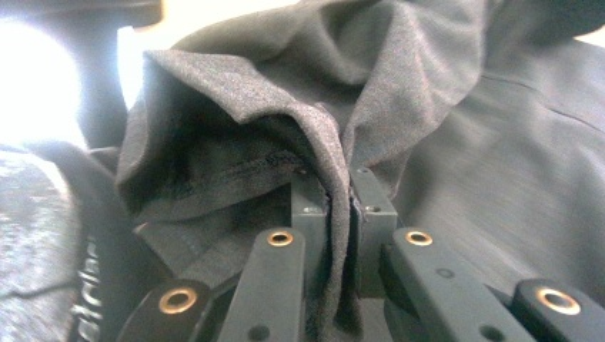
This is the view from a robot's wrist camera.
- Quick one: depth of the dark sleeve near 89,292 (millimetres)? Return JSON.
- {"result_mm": 180}
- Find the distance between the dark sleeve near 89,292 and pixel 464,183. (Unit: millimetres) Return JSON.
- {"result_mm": 249}
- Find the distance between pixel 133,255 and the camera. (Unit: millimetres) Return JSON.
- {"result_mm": 197}
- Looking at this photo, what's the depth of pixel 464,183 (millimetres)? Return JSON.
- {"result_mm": 217}
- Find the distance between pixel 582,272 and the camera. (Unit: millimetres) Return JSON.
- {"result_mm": 186}
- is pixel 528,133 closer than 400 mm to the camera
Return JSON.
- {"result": true}
